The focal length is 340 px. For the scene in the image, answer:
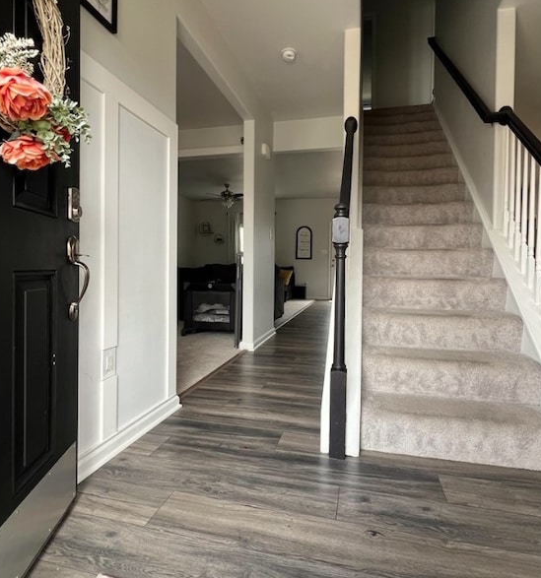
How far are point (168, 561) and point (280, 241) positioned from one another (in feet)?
29.7

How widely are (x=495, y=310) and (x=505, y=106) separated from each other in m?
1.36

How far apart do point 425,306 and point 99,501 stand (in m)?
2.02

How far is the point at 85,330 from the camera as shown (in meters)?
1.45

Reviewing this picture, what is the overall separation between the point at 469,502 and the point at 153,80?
2437mm

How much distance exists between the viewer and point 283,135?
172 inches

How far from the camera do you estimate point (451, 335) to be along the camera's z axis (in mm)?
1907

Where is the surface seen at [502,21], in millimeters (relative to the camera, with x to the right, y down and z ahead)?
(1579, -1820, 2298)

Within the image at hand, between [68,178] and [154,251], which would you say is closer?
[68,178]

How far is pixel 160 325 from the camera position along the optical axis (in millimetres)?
1988

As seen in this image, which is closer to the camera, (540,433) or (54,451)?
(54,451)

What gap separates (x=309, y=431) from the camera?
5.84 ft

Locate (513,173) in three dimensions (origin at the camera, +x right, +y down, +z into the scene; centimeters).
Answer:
(158, -75, 216)

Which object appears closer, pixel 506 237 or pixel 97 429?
pixel 97 429

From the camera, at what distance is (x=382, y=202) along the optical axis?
305 centimetres

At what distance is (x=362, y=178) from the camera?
3.07 metres

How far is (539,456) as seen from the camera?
53.9 inches

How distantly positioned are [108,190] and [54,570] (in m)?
1.38

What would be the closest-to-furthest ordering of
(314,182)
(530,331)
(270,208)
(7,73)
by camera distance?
(7,73) → (530,331) → (270,208) → (314,182)

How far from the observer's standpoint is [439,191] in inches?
115

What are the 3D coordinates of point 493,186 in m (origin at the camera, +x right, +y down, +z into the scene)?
(1.57, -0.72, 2.33)

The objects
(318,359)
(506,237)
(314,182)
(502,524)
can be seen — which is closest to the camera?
(502,524)

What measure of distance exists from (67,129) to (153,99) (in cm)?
113
